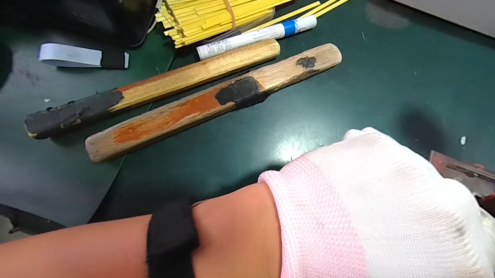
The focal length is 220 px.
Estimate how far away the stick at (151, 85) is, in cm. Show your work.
Opposite edges: (26, 130), (280, 49)
Real span ≈ 28.3 cm
Span in pixels = √((280 − 26)² + (130 − 49)²) = 267 px
Depth = focal length × real span ÷ span in pixels = 220 × 28.3 ÷ 267 = 23.3 cm
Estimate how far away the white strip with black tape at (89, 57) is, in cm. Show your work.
Opposite edges: (39, 52), (129, 63)
Real span ≈ 9.7 cm
Span in pixels = √((129 − 39)² + (63 − 52)²) = 91 px
Depth = focal length × real span ÷ span in pixels = 220 × 9.7 ÷ 91 = 23.5 cm
